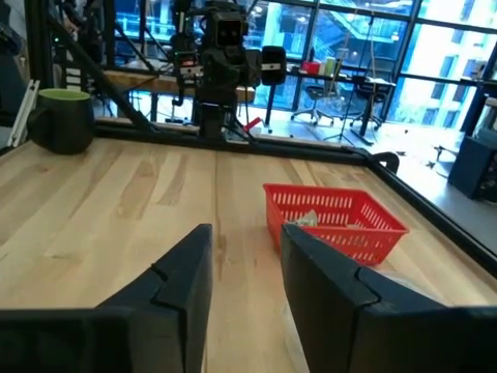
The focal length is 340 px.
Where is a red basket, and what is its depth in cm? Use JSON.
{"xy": [358, 237], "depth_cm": 37.8}
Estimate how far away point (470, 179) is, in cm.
283.7
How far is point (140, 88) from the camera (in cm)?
167.5
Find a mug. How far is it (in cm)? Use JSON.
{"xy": [61, 118], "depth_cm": 57.1}
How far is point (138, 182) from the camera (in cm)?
54.6
